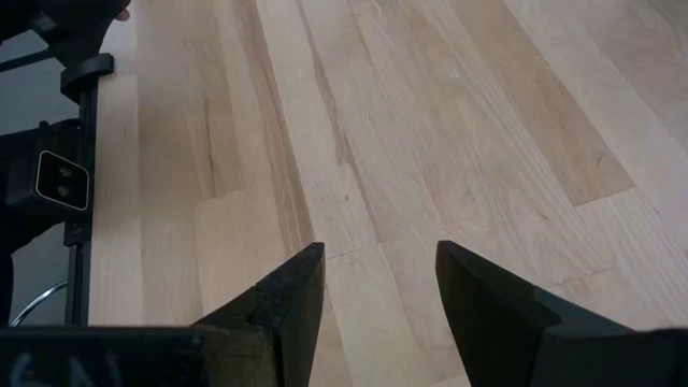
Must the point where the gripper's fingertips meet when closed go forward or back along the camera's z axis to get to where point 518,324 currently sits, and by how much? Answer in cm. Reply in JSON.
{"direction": "back", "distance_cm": 4.6}

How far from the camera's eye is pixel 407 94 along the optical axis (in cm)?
30.7

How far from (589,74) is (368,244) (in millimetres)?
236

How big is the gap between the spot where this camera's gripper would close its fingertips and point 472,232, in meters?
0.164

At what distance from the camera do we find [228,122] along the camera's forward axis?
32.1 centimetres

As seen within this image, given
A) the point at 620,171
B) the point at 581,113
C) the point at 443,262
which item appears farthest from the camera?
the point at 581,113

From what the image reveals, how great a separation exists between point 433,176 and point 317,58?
0.545ft

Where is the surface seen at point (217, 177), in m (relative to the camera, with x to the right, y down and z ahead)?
(-0.110, -0.015, 0.299)

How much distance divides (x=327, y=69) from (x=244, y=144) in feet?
0.349

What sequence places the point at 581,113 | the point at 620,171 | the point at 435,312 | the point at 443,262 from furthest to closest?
1. the point at 581,113
2. the point at 620,171
3. the point at 435,312
4. the point at 443,262

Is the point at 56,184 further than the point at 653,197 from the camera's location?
Yes

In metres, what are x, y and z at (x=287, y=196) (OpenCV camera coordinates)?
(-0.047, 0.000, 0.283)

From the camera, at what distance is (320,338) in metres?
0.237

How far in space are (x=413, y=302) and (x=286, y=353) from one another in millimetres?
189

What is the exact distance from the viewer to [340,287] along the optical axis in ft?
0.814

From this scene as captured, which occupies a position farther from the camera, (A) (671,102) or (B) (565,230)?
(A) (671,102)

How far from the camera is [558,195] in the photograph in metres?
0.253

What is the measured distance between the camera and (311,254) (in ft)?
0.308

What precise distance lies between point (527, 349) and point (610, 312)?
0.214 metres

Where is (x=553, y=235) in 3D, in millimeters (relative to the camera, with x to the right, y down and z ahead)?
(146, 28, 242)

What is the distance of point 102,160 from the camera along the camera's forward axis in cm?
32.4

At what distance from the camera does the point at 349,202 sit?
0.273 meters

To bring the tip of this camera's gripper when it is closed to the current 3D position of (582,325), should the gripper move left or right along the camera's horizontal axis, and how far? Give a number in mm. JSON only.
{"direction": "right", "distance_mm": 29}

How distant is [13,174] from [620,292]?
1.449ft

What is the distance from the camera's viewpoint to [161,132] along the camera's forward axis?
328 mm

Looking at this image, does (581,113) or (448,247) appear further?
(581,113)

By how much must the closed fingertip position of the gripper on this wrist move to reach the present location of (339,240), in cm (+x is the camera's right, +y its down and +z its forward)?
(-1.5, 1.5, 15.3)
